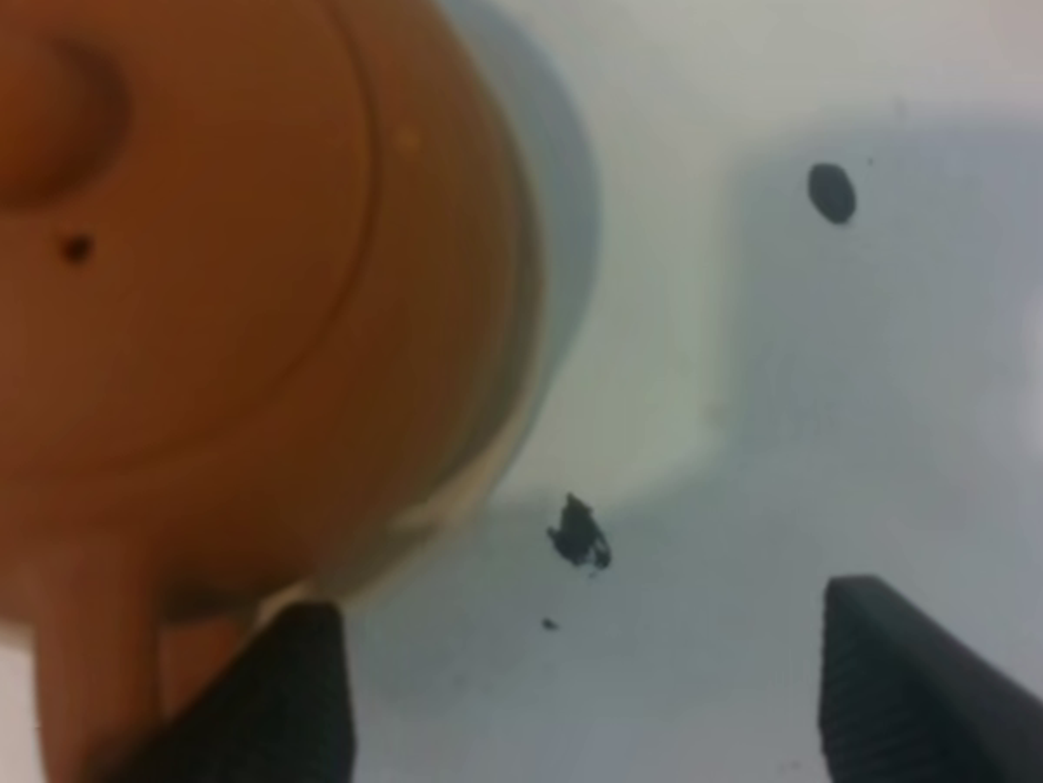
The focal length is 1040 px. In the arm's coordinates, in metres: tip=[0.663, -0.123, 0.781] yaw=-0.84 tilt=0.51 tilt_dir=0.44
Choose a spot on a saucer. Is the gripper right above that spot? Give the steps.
Saucer: pixel (458, 498)
Where the gripper would land: (521, 603)
Gap right in the picture ≈ -0.009 m
Gap up in the picture ≈ 0.016 m
Picture right, in the arm's axes = (cos(yaw), sin(yaw)) = (cos(-0.84), sin(-0.84)) = (0.667, -0.745)
Picture up, in the arm's axes = (-sin(yaw), cos(yaw)) = (0.745, 0.667)
Move = gap right × picture right + gap up × picture up = -0.009 × (0.667, -0.745) + 0.016 × (0.745, 0.667) = (0.006, 0.017) m
New position = tip + move = (0.663, -0.123) + (0.006, 0.017) = (0.669, -0.106) m
Length of the move = √(0.006² + 0.017²) = 0.018 m
Lined up (within 0.02 m)? 0.018 < 0.02, so yes
